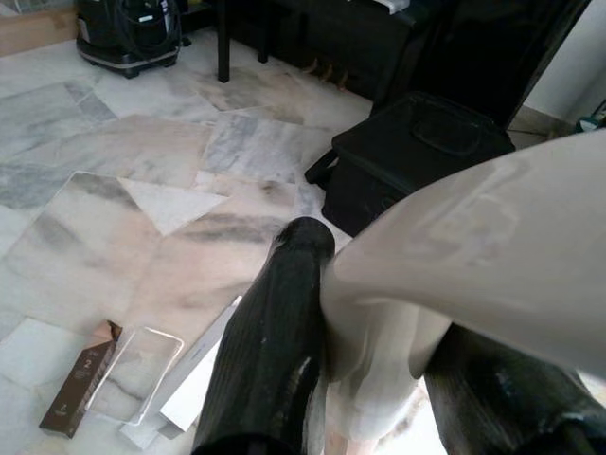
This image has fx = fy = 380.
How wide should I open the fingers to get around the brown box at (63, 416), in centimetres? The brown box at (63, 416): about 5.1 cm.
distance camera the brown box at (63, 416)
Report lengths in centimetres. Roughly 63.0 cm.
